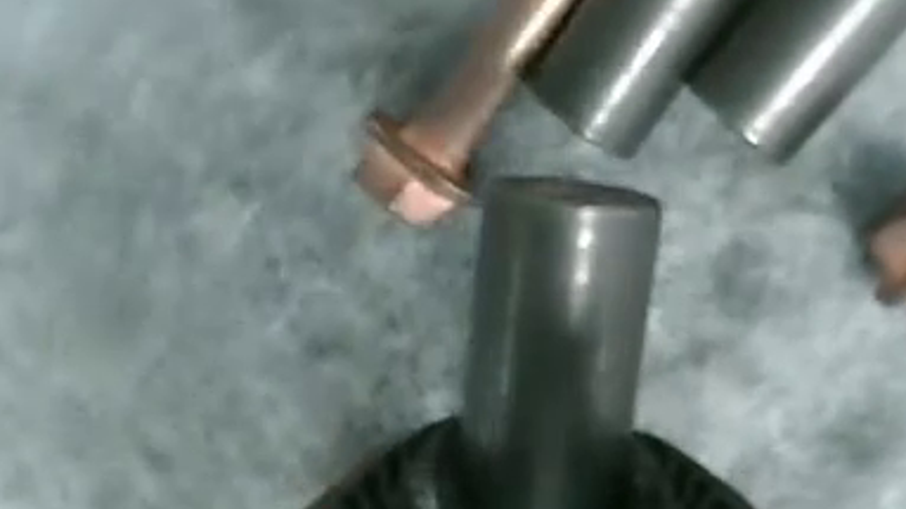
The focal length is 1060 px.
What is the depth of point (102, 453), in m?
0.182
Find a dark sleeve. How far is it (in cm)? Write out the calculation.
Position in the image: (557, 342)
Edges: (470, 350), (637, 369)
Span in pixels = √((637 − 470)² + (369 − 350)²) = 168 px
True span ≈ 1.9 cm
Distance from the camera = focal length × true span ÷ span in pixels = 1060 × 1.9 ÷ 168 = 12.0 cm
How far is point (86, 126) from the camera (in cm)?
17.9
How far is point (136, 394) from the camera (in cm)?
17.9
